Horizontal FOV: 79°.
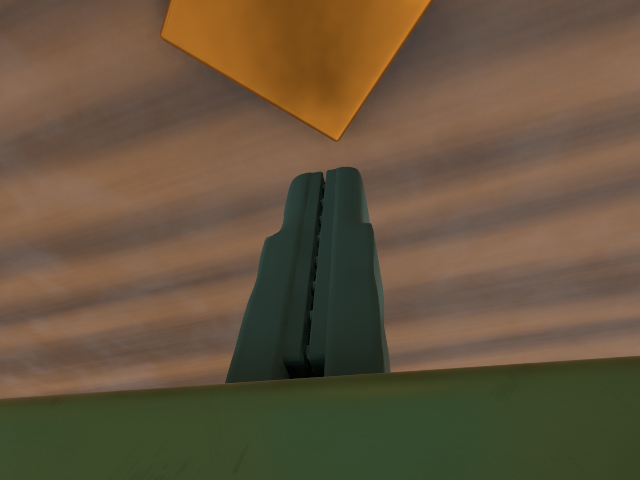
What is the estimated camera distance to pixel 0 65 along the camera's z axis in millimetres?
160

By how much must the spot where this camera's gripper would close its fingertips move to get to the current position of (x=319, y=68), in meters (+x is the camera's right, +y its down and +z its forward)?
(-0.005, -0.037, -0.004)

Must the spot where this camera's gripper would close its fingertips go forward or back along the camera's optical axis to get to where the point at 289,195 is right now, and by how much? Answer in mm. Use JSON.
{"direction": "back", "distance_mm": 29}

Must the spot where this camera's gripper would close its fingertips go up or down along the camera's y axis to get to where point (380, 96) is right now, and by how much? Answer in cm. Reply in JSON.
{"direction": "up", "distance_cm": 3.4}

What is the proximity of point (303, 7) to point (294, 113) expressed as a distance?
3.6cm

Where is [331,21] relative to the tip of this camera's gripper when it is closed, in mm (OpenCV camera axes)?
(-1, -48, -13)

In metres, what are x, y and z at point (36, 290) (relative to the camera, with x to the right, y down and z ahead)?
(-0.181, 0.032, 0.247)

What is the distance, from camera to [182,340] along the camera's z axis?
271 mm

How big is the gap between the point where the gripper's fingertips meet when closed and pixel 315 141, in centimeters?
3.5

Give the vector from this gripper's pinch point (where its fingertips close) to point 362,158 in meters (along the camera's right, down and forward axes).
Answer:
(0.015, -0.012, 0.033)

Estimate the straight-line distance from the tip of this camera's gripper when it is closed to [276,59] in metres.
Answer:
0.04

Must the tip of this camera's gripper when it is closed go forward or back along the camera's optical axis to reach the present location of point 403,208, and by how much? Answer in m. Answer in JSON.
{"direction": "forward", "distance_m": 0.048}

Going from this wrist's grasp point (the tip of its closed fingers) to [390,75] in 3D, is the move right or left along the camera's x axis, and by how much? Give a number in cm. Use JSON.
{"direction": "right", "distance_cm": 2.3}

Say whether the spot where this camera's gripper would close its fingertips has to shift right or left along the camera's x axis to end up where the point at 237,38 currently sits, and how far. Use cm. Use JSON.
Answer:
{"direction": "left", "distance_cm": 3.4}

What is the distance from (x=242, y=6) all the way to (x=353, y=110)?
5.2cm

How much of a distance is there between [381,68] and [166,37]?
7.7cm

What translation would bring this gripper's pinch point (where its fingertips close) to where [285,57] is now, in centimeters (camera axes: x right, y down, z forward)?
(-1.7, -4.0, -0.5)

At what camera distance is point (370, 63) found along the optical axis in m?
0.14

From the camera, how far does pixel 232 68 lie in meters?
0.14

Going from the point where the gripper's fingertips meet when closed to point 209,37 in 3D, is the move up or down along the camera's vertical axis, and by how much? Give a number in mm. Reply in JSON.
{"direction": "up", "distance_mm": 46}
